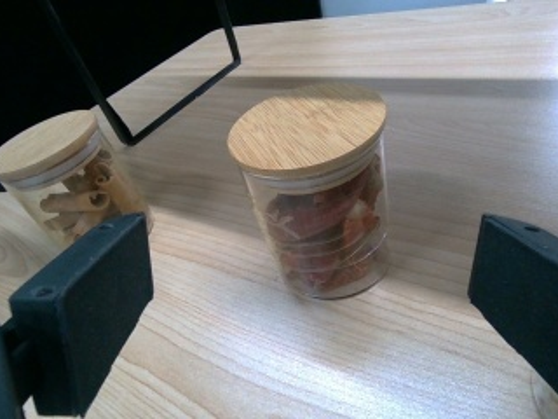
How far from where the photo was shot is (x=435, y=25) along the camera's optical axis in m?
0.409

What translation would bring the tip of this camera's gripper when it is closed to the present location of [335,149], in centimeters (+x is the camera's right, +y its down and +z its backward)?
(1.0, -2.6, -1.1)

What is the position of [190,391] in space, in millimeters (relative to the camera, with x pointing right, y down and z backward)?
(-38, 78, -160)

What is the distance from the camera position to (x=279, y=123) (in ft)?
0.477

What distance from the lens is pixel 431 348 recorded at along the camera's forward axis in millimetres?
149

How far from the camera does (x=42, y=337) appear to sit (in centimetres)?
6.0

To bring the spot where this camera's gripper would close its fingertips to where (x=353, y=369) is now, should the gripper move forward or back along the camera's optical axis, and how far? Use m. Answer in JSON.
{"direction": "forward", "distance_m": 0.039}

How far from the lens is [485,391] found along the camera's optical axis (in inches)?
5.23

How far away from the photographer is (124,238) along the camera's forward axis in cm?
8.4

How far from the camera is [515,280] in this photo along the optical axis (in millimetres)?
80

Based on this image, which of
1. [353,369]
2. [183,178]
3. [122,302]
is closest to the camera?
[122,302]

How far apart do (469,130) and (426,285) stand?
0.433 feet

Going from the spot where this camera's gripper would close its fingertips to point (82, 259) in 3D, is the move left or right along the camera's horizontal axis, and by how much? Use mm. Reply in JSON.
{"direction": "left", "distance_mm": 45}

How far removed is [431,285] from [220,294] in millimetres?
104

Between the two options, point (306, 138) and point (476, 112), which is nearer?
point (306, 138)

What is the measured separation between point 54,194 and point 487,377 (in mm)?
218

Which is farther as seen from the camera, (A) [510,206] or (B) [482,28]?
(B) [482,28]

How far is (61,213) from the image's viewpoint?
0.691 feet

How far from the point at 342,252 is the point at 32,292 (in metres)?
0.116

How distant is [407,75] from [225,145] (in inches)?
6.70

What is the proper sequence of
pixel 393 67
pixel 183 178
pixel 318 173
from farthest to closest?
pixel 393 67
pixel 183 178
pixel 318 173

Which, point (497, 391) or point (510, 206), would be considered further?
point (510, 206)

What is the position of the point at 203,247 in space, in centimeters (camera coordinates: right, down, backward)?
(-4.6, 2.3, -23.1)

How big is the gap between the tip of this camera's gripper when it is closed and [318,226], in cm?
3.3

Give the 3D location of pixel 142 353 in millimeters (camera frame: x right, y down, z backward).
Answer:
(-66, 69, -182)

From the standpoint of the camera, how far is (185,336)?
0.184 m

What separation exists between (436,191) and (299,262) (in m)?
0.102
